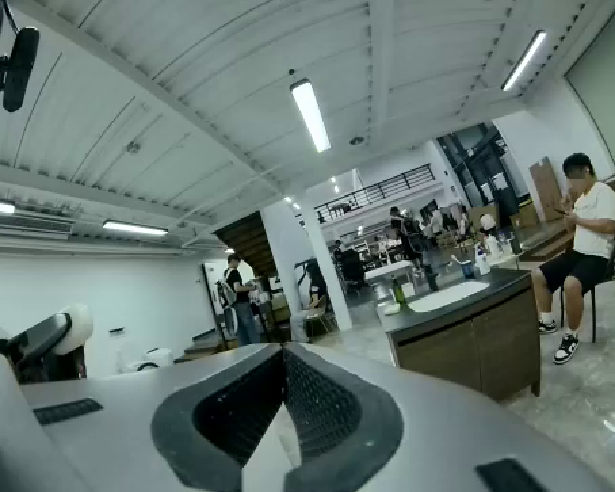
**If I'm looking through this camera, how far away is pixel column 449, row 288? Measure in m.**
The depth is 1.162 m.

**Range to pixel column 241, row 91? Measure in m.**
About 1.604 m from the camera.

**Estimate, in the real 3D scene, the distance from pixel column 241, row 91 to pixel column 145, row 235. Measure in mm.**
3856 mm or so.

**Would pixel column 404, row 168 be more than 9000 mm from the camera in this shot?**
No.

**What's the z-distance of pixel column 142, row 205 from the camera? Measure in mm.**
Close to 2549 mm.

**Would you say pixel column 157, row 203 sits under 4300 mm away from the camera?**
Yes.

